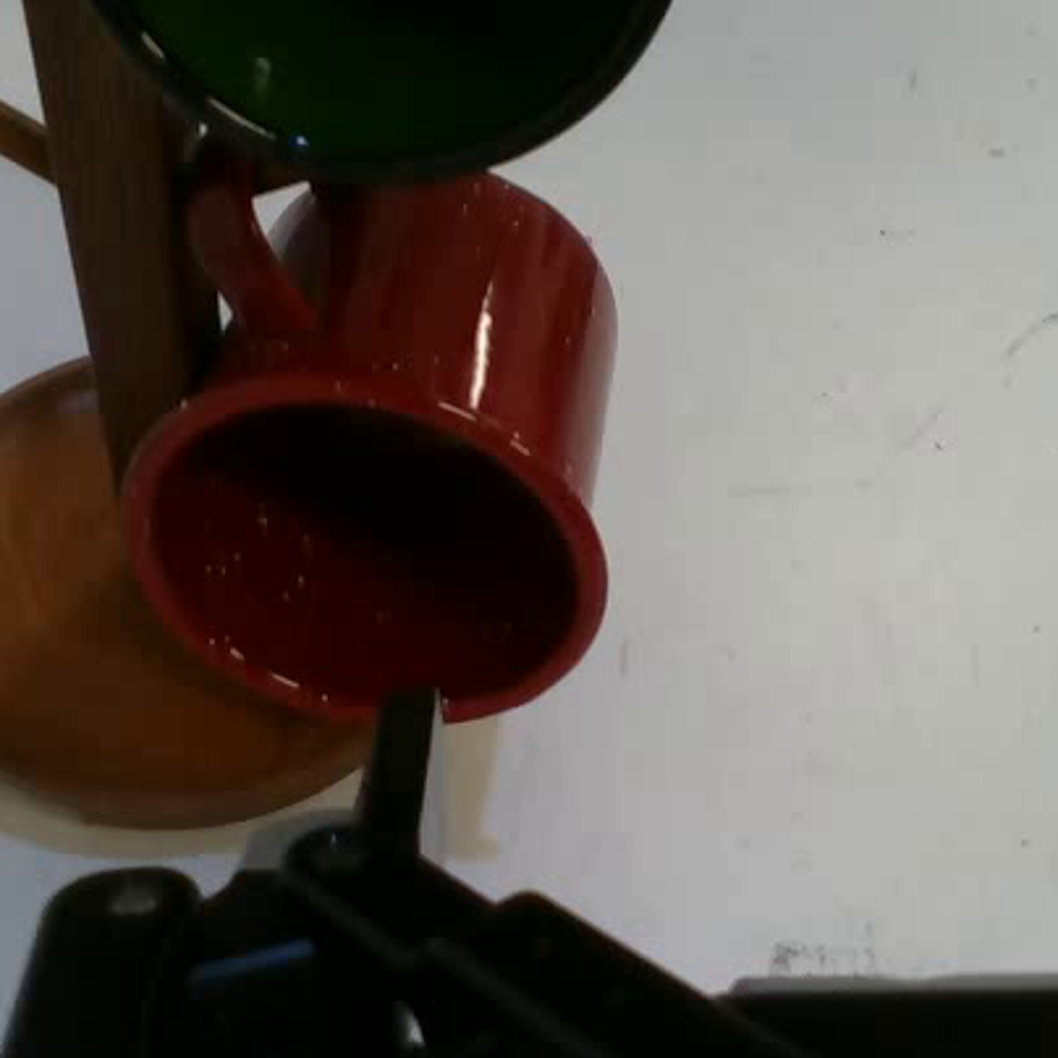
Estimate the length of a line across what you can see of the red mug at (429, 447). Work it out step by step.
Actual span ~ 8.8 cm
Endpoints: (150, 434), (597, 455)
Span in pixels = sqrt((597 - 150)**2 + (455 - 434)**2) = 447 px
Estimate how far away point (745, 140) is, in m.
0.563
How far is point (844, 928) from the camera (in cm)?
36.2
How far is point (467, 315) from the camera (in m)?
0.312
